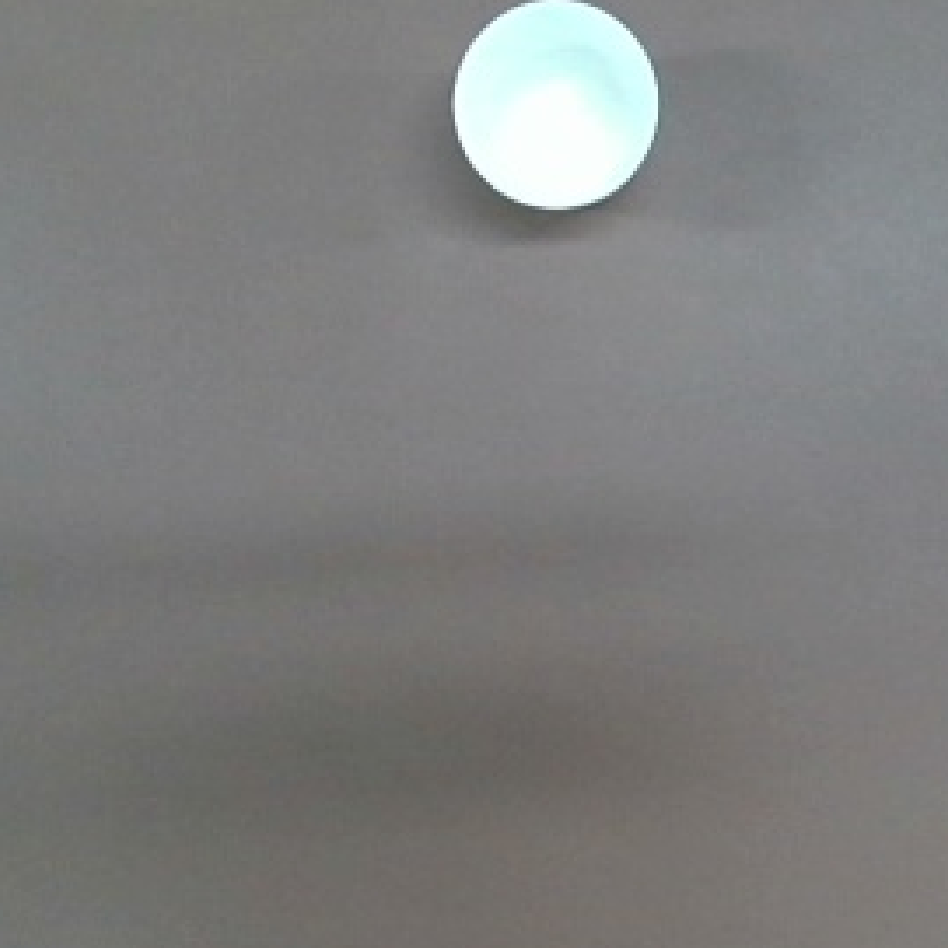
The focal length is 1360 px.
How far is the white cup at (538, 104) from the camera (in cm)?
51.8
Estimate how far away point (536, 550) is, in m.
0.60
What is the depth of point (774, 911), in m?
0.61
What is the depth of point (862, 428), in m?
0.59
